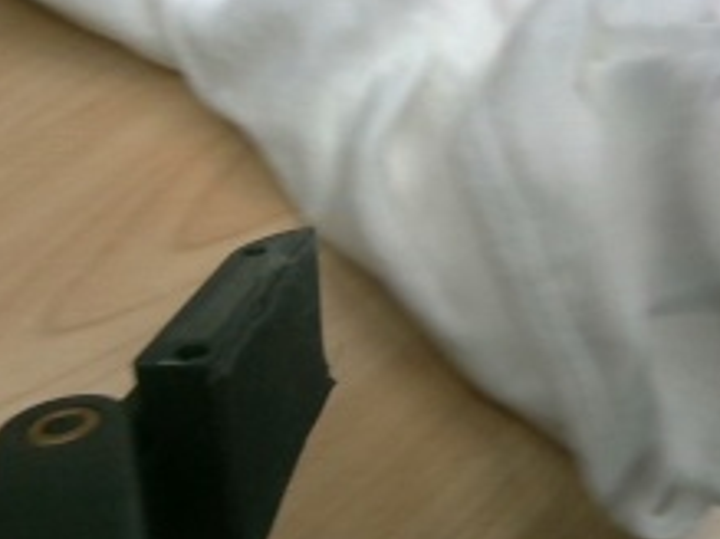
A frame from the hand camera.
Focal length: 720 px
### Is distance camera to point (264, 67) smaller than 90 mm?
no

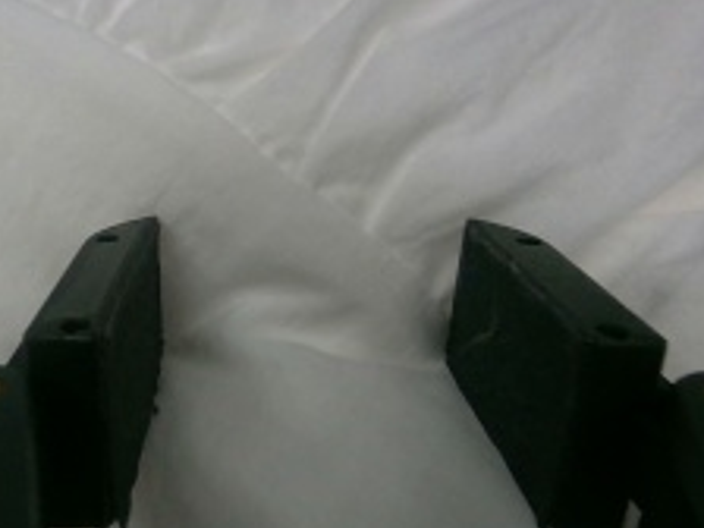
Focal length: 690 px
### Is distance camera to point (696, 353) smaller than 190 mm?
yes

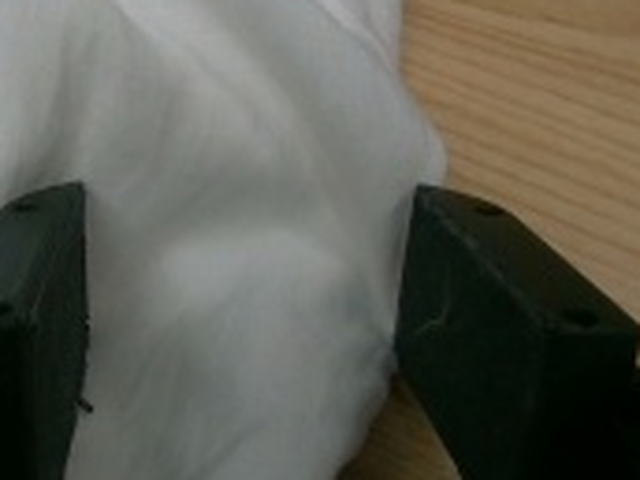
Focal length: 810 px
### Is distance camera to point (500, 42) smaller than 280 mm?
yes

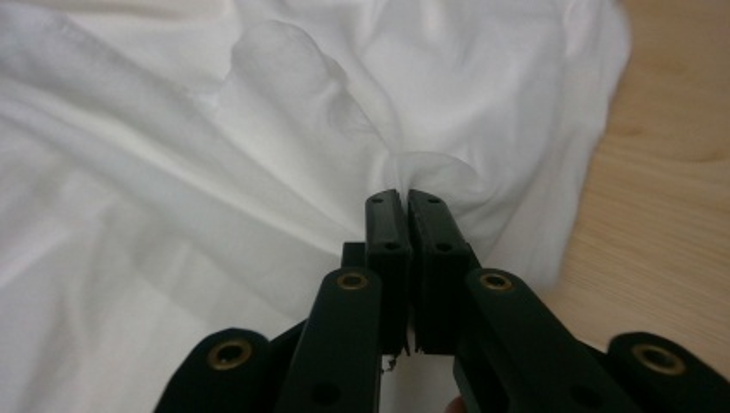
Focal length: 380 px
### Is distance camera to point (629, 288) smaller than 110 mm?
no

